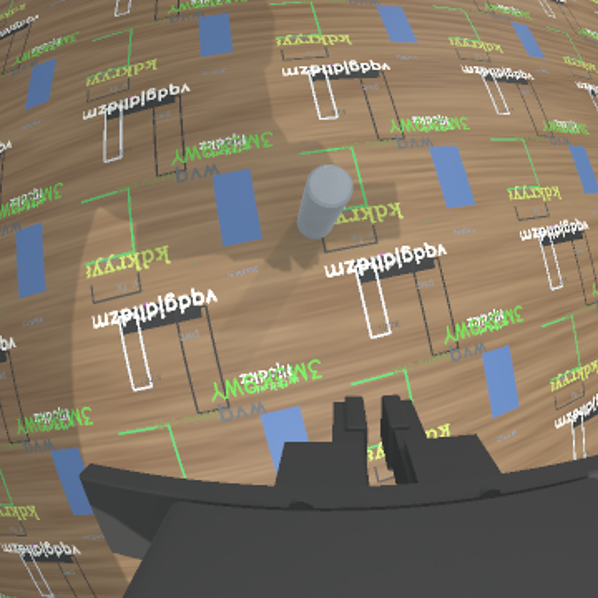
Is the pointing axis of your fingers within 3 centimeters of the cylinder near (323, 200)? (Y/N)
N
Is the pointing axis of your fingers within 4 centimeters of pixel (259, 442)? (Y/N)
N
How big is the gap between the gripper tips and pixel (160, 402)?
16.7 centimeters
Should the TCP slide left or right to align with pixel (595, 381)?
right
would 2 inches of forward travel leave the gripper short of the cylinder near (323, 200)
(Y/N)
Y
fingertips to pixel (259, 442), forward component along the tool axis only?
10.3 centimeters
